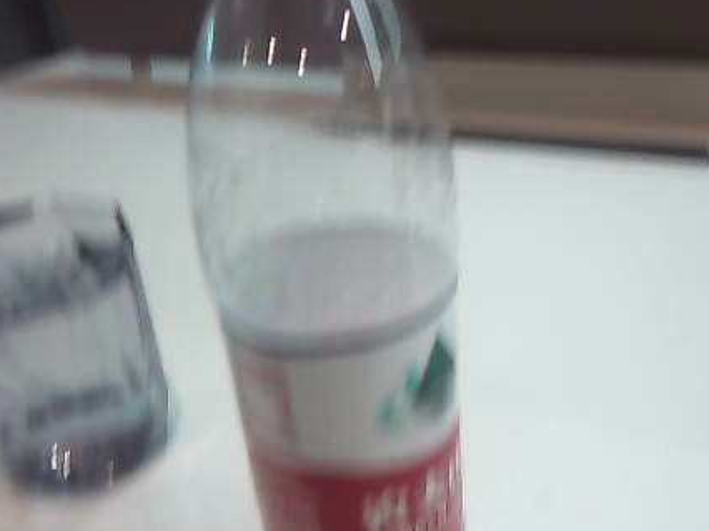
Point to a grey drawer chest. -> not visible
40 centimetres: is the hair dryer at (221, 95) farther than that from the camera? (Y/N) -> not visible
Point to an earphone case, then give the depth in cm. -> no earphone case in view
